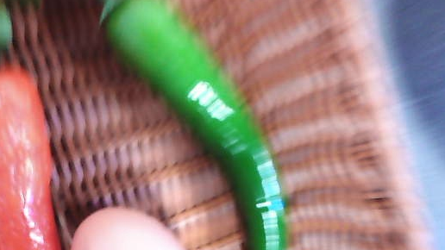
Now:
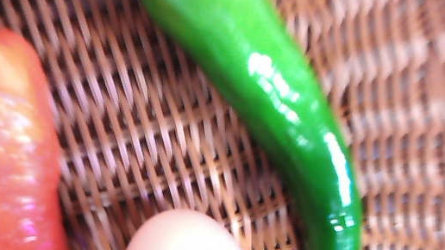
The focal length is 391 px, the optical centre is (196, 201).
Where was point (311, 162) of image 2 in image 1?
[243, 161]
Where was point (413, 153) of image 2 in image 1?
[323, 156]
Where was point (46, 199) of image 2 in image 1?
[41, 193]
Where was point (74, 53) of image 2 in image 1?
[62, 84]
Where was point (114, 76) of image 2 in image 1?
[93, 101]
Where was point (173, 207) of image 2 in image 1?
[142, 203]
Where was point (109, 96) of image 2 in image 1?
[89, 116]
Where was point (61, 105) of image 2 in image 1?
[52, 123]
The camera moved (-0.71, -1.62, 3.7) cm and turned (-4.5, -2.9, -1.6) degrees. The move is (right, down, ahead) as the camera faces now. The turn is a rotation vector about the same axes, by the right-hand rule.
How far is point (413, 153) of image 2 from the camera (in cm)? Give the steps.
Same point in image 1: (323, 156)
Lens distortion: small
Corrected for the turn = (323, 156) rotated by (4.5, 2.9, 1.6) degrees = (349, 127)
Parallax in x = 349 - 413 = -64 px
Pixels from centre = 349 - 196 = 153 px
Depth = (focal length * move right - pixels from centre * move ahead) / parallax = (391 * (-0.71) - 153 * 3.7) / (-64) = (-277.61 - 566.1) / (-64) = -843.71 / (-64) = 13.2 cm
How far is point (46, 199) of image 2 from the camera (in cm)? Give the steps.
Same point in image 1: (41, 193)
Lens distortion: small
Corrected for the turn = (41, 193) rotated by (4.5, 2.9, 1.6) degrees = (63, 159)
Parallax in y = 159 - 199 = -40 px
Pixels from centre = 159 - 201 = -42 px
Depth = (focal length * move down - pixels from centre * move ahead) / parallax = (391 * (-1.62) - (-42) * 3.7) / (-40) = (-633.42 - (-155.4)) / (-40) = -478.02 / (-40) = 12.0 cm
